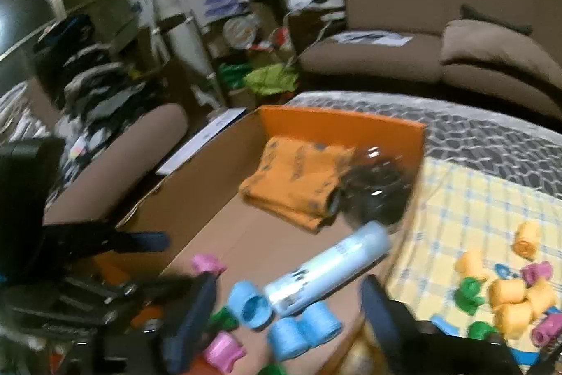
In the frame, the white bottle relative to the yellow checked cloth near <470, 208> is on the left.
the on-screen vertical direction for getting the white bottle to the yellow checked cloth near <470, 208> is up
